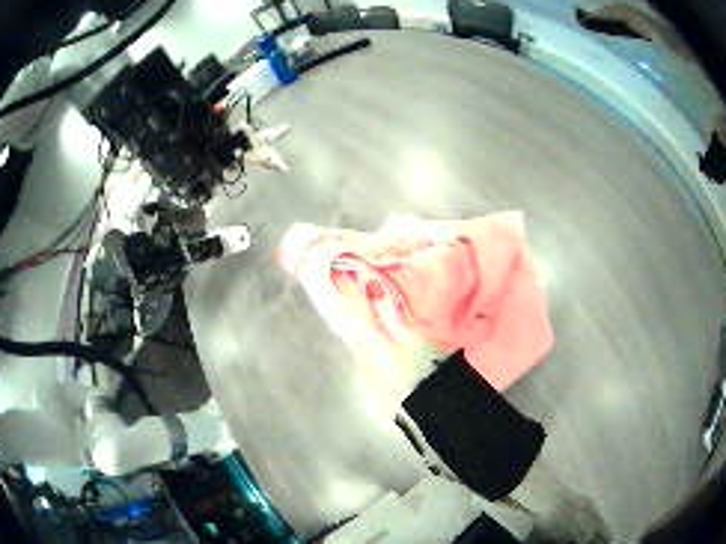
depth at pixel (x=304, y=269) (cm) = 29.4
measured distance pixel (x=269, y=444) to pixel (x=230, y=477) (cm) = 28.6
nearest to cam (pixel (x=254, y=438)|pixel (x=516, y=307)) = pixel (x=516, y=307)
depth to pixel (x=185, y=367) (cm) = 139.9
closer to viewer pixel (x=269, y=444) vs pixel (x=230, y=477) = pixel (x=269, y=444)
